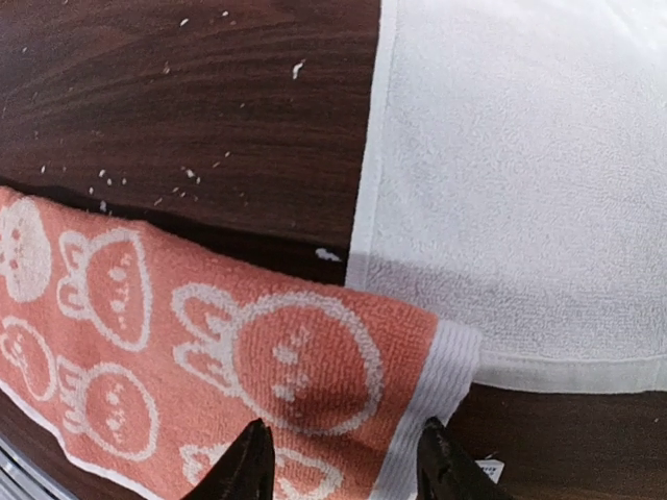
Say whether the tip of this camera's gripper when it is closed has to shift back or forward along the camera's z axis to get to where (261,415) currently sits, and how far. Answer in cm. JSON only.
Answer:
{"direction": "forward", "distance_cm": 1.7}

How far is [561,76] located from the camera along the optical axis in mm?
99

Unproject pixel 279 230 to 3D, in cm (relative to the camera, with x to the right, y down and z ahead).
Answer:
(-2.0, -0.6, 11.8)

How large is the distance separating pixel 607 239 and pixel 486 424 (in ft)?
0.25

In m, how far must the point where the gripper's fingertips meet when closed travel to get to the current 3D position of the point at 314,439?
0.02

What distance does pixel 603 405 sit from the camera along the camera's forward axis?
9.7 cm

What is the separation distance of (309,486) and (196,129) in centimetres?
14.1

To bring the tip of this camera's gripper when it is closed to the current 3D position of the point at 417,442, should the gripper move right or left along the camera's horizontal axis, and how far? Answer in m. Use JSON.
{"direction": "right", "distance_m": 0.023}

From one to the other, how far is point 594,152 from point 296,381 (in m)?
0.13

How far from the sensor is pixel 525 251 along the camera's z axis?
0.10 metres

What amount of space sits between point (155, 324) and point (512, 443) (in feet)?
0.45

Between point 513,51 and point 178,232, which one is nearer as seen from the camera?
point 513,51

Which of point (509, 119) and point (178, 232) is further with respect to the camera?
point (178, 232)

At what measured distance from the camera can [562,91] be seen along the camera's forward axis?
0.324ft

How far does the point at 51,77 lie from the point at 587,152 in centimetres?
26.8

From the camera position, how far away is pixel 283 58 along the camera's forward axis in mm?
118

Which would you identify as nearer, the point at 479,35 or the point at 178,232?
the point at 479,35

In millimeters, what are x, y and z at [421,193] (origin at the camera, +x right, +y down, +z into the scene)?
(26, -17, 108)

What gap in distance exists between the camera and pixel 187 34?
127 millimetres

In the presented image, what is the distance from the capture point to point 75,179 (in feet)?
0.45

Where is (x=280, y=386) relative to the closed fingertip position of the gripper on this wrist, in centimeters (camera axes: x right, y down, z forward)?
(-2.0, -1.0, 1.4)

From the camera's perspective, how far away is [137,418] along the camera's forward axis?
0.415 ft

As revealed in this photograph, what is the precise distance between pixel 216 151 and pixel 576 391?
15.6cm

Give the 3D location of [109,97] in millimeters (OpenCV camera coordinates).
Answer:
(-109, -72, 133)

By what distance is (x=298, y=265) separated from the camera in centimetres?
11.7
